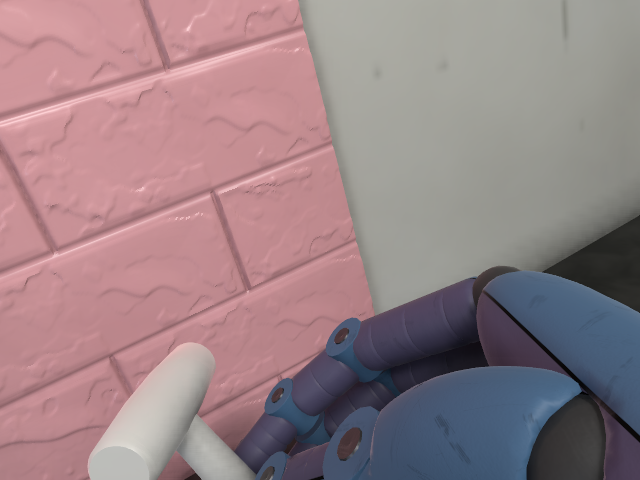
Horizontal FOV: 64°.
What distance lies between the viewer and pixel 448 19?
38.5cm

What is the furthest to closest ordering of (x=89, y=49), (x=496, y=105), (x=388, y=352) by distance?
(x=496, y=105), (x=89, y=49), (x=388, y=352)

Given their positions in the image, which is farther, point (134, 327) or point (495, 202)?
point (495, 202)

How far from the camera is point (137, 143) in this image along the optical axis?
0.303 m

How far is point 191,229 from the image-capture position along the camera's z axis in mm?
332

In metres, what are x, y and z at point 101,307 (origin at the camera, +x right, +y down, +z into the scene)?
(-0.137, 0.042, 0.320)

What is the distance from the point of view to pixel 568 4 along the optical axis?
0.435 metres

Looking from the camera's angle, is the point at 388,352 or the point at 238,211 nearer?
the point at 388,352

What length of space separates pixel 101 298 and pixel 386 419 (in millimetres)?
259

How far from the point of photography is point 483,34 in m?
0.403

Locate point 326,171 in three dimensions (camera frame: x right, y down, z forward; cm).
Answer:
(0.5, -4.9, 36.5)

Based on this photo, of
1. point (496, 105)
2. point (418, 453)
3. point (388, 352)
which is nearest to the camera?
point (418, 453)

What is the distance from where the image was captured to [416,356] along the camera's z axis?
15.1 cm

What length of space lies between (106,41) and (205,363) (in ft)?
0.650

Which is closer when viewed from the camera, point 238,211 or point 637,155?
point 238,211

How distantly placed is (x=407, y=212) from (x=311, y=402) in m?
0.270

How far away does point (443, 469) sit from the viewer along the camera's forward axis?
89 mm

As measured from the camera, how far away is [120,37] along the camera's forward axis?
283 mm

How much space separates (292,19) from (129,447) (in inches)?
10.85

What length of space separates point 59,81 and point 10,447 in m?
0.225

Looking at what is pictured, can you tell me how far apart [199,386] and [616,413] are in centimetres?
12.8

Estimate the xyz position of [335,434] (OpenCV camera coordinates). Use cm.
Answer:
(0.4, 5.0, 13.1)

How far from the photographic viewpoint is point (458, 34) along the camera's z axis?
39.3 cm
